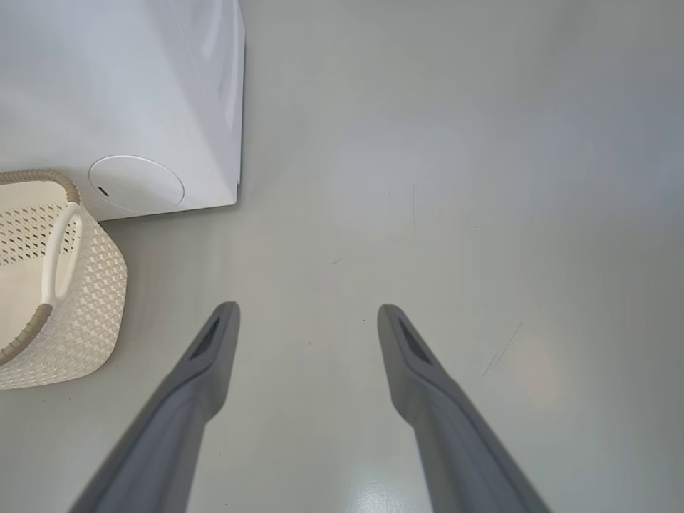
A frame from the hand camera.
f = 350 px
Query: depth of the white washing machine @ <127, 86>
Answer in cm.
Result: 28.1 cm, roughly.
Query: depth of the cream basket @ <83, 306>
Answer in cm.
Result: 31.4 cm, roughly.
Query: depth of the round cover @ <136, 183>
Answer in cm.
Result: 39.1 cm, roughly.
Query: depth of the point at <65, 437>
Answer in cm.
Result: 34.4 cm, roughly.
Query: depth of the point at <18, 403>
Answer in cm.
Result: 36.0 cm, roughly.
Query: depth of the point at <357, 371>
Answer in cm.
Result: 37.5 cm, roughly.
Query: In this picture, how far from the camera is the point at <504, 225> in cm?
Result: Roughly 45.4 cm.
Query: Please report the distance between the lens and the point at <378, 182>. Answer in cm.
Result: Somewhere near 48.8 cm.
